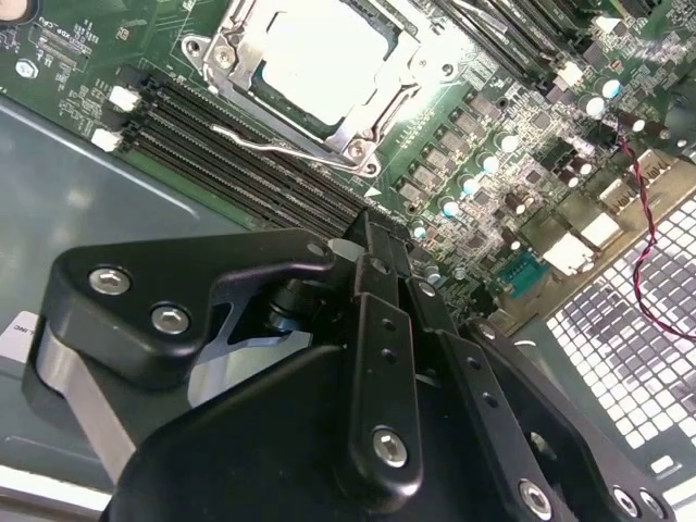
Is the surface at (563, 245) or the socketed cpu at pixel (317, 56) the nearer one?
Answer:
The socketed cpu at pixel (317, 56)
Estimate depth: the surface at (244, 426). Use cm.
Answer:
6.5 cm
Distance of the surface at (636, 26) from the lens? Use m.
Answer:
0.189 m
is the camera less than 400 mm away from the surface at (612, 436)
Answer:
Yes
